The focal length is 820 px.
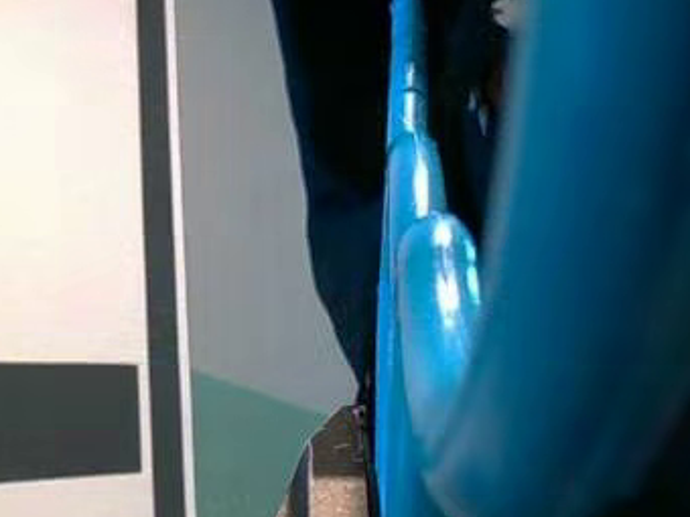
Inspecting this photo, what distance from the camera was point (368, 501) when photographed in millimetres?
80

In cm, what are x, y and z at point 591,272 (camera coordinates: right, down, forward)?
(1.8, 0.1, 5.9)

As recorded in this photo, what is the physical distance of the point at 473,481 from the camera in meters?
0.06

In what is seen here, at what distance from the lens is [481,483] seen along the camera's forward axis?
0.06 m

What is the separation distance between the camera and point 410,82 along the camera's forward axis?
0.11m

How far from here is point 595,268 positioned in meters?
0.06

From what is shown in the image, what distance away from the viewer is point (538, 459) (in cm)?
6.2

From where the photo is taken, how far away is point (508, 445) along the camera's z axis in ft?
0.20

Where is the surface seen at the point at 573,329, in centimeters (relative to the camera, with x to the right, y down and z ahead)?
(1.7, 0.5, 6.0)

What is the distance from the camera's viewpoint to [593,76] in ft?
0.19

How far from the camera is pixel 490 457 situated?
2.48 inches
